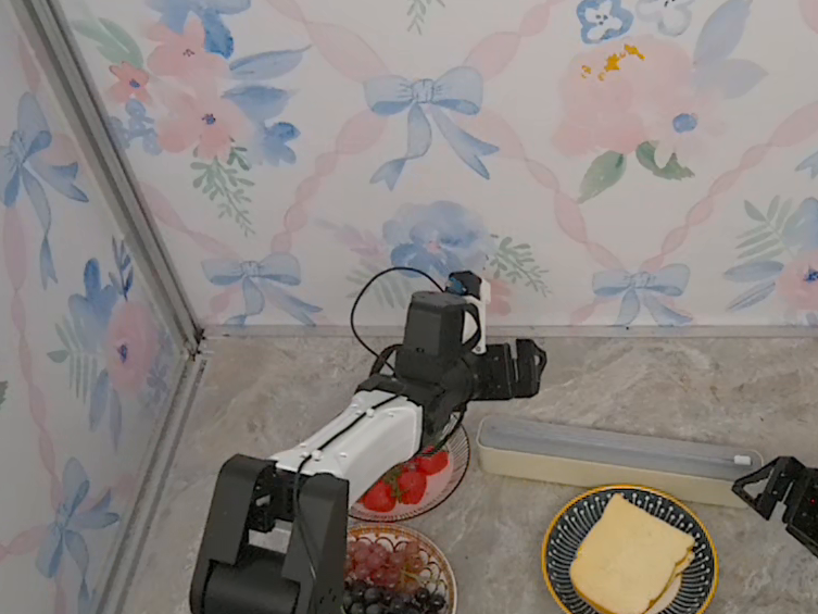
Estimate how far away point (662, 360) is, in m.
1.210
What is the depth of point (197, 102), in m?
0.984
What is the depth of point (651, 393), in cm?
116.7
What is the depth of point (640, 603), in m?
0.914
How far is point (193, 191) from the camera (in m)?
1.081
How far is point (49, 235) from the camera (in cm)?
92.0
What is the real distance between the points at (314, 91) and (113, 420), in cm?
50.3
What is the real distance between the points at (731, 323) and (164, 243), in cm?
84.1
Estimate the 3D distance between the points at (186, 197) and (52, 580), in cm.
51.4
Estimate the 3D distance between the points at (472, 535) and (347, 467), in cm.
42.0
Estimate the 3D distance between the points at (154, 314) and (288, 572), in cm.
77.9
